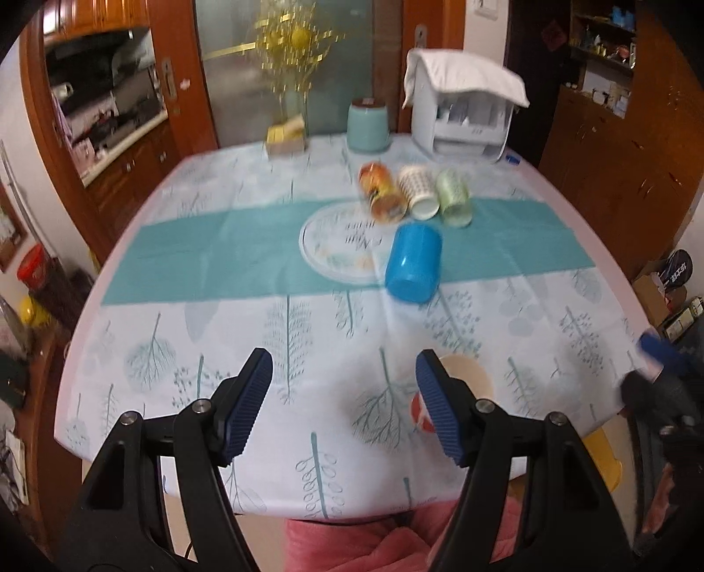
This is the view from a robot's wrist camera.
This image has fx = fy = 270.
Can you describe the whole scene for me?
A table with a leafy-patterned cloth and a teal band stands in a home, with several cups, a container and a white rack covered by a cloth on it. Two black gripper fingers reach in from the bottom of the view. Behind the table are a frosted glass panel, wooden cabinets and part of a kitchen.
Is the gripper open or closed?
It is open.
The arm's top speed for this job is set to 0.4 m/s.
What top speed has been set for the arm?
0.4 m/s
I'm trying to tell which is farther from the camera, the blue plastic cup at [413, 263] or the white covered rack at [466, 114].
The white covered rack.
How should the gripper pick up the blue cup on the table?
Grip it gently around its sides so it isn't squeezed out of shape or knocked over.
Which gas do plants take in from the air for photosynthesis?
Carbon dioxide
